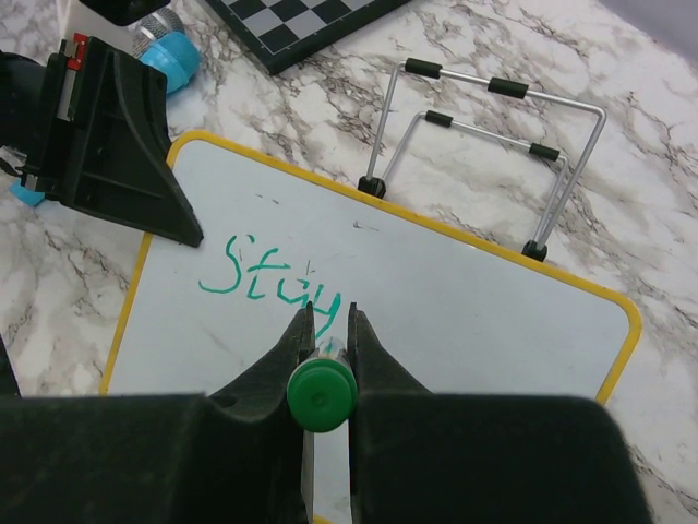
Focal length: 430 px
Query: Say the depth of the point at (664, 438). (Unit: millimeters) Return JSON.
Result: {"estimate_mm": 299}
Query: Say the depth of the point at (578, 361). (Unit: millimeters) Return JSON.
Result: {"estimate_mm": 238}
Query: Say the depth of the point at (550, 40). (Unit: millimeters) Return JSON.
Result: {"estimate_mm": 470}
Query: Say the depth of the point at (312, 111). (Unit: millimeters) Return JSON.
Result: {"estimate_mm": 449}
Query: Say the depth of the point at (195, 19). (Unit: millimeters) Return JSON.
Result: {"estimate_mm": 526}
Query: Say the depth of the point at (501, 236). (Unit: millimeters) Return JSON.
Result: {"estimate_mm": 374}
